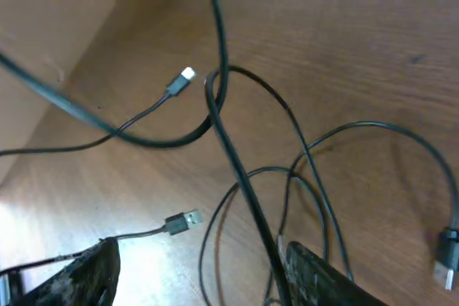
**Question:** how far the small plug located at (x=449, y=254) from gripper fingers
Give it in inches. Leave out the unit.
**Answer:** 6.8

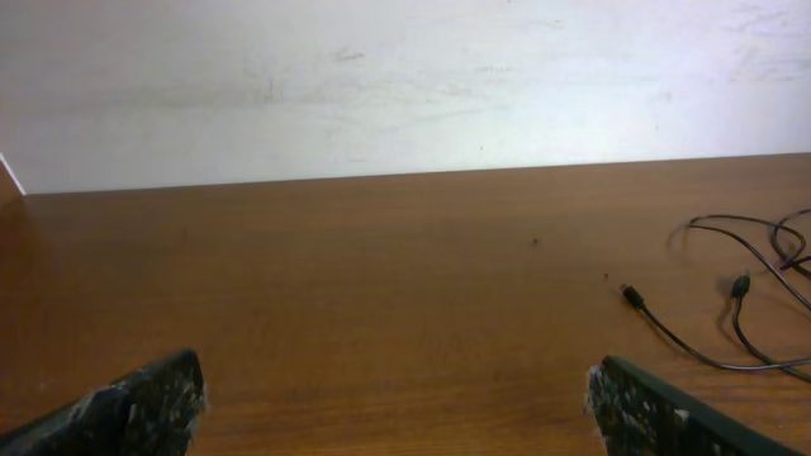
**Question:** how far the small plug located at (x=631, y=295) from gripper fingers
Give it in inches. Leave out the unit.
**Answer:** 13.0

